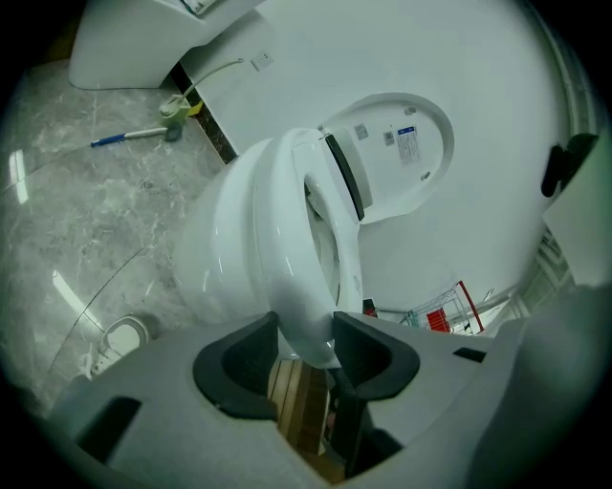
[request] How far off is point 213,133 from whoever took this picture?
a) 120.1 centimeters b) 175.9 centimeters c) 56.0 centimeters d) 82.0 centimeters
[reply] c)
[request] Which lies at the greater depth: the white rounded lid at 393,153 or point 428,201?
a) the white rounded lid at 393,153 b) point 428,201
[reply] b)
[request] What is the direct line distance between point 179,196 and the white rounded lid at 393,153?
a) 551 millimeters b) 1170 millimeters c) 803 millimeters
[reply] c)
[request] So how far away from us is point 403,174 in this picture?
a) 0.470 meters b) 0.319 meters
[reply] a)
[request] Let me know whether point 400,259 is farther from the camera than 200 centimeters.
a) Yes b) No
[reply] b)
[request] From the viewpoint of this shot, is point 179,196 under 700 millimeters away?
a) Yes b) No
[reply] a)
